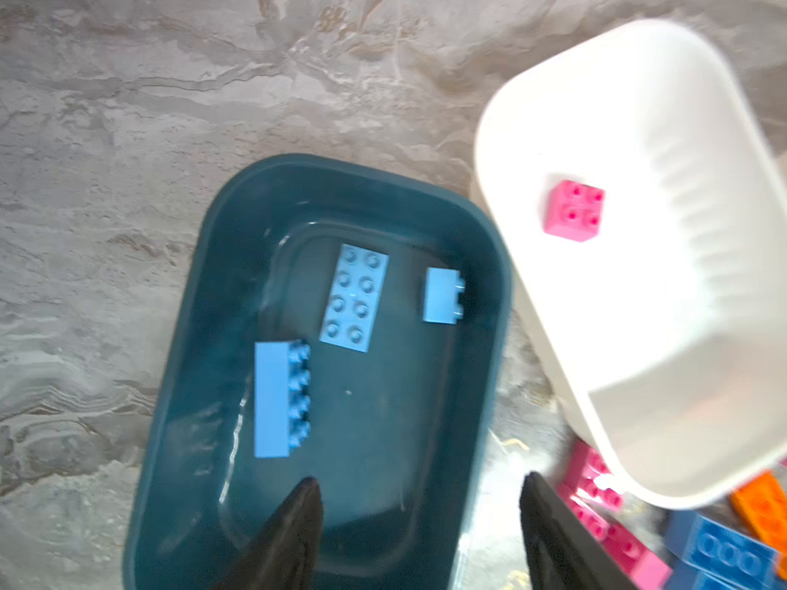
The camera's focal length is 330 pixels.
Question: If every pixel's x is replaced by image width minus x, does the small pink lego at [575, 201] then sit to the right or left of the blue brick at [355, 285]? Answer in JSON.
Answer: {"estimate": "left"}

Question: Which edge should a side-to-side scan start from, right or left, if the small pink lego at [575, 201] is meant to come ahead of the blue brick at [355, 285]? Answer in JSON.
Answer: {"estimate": "right"}

